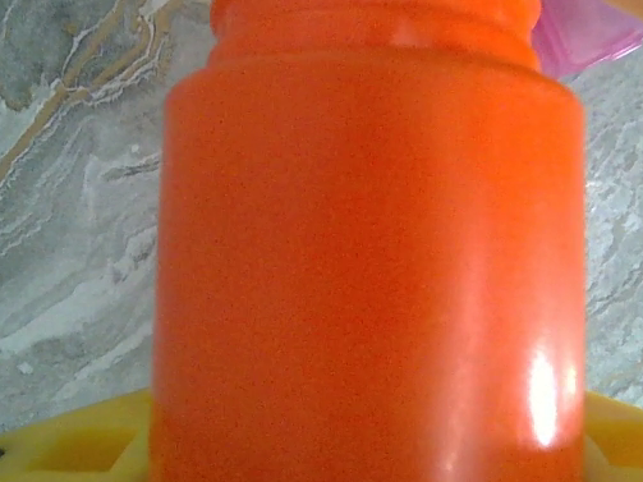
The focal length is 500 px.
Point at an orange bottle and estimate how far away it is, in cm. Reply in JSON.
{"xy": [368, 264], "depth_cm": 5.1}
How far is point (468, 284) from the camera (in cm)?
5.2
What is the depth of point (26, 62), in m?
0.10
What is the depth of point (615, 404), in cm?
7.2
